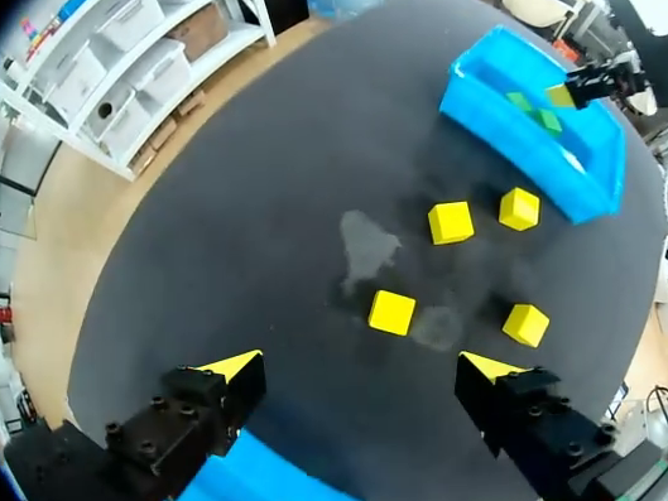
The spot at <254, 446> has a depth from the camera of 19.9 centimetres.
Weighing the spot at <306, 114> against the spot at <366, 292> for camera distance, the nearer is the spot at <366, 292>.
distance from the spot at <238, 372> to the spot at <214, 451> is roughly 3.4 centimetres
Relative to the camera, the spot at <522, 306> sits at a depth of 20.3 centimetres.
